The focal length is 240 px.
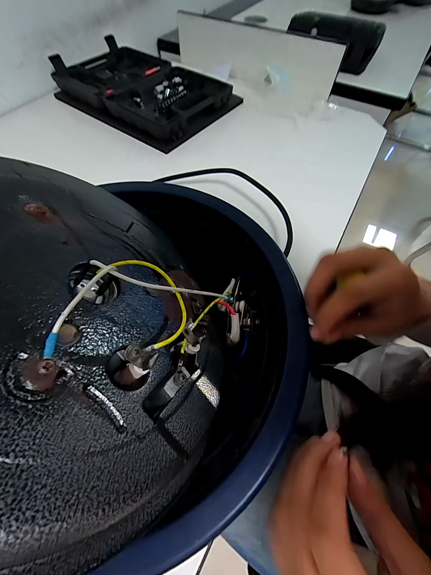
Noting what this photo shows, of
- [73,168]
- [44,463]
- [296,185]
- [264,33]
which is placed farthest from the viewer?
[296,185]

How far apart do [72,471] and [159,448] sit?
0.041 meters

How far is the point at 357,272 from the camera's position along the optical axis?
0.176 metres

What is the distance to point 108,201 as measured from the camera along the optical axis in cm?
21.8

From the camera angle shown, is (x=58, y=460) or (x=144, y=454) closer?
(x=58, y=460)

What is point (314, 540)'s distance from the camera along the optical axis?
108 mm

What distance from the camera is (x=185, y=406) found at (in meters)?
0.158

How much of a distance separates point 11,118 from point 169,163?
15.75 inches

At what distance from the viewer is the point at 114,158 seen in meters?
0.456

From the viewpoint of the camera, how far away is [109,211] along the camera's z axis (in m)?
0.210

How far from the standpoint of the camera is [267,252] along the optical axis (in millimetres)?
216

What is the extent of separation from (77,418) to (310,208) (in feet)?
2.809

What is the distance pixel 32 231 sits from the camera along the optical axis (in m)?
0.148

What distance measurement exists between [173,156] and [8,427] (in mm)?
461

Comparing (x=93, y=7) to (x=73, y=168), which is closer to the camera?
(x=73, y=168)

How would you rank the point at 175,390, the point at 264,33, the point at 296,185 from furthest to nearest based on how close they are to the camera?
1. the point at 296,185
2. the point at 264,33
3. the point at 175,390

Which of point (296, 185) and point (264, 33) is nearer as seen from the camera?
point (264, 33)

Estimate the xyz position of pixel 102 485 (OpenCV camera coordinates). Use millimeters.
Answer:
(-48, 84, 103)

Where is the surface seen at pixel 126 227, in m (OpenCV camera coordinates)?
(-0.079, -0.054, 0.213)

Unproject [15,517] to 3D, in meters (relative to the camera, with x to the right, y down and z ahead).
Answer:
(-0.069, 0.079, 0.083)

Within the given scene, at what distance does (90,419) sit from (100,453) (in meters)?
0.015

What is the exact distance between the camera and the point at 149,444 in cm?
12.4
